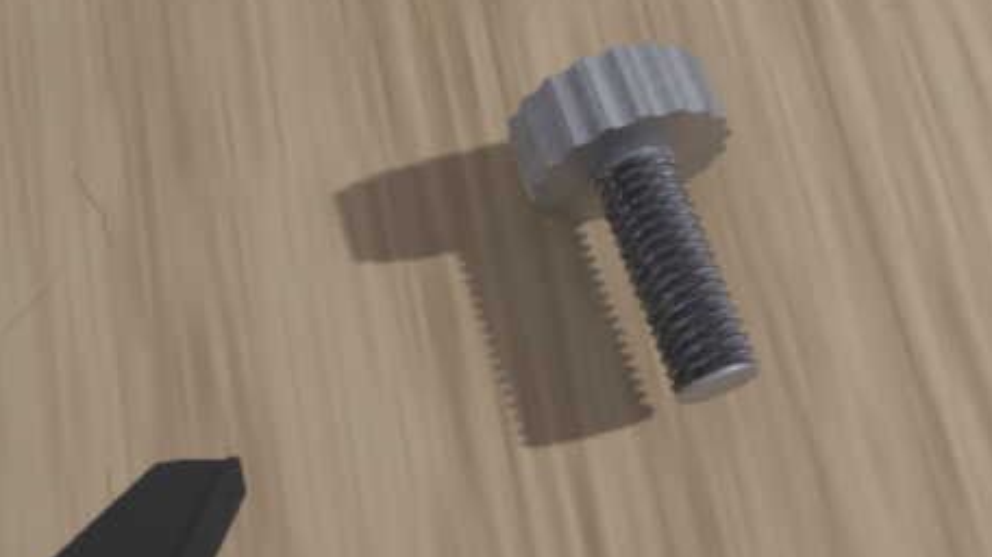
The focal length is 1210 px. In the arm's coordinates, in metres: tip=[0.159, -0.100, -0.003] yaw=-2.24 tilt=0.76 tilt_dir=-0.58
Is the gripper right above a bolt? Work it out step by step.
Bolt: at (634, 164)
Where the gripper would land, going straight down: (730, 540)
Error right in the image ≈ -0.014 m
Error up in the image ≈ 0.063 m
Image right, in the arm's axes = (cos(yaw), sin(yaw)) = (cos(-2.24), sin(-2.24)) = (-0.620, -0.784)
Image up, in the arm's axes = (-sin(yaw), cos(yaw)) = (0.784, -0.620)
Move = error right × image right + error up × image up = -0.014 × (-0.620, -0.784) + 0.063 × (0.784, -0.620) = (0.058, -0.028) m
New position = tip + move = (0.159, -0.100) + (0.058, -0.028) = (0.217, -0.128) m
Distance to move = √(0.058² + (-0.028)²) = 0.064 m
Lined up (within 0.02 m)? 0.064 ≥ 0.02, so no
